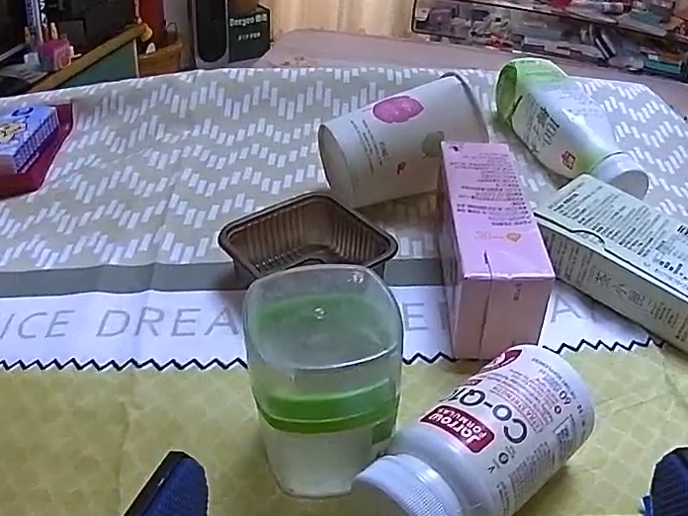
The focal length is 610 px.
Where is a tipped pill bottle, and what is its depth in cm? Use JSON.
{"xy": [478, 451], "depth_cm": 18.1}
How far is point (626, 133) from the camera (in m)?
0.469
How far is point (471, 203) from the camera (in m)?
0.284
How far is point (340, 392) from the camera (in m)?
0.178
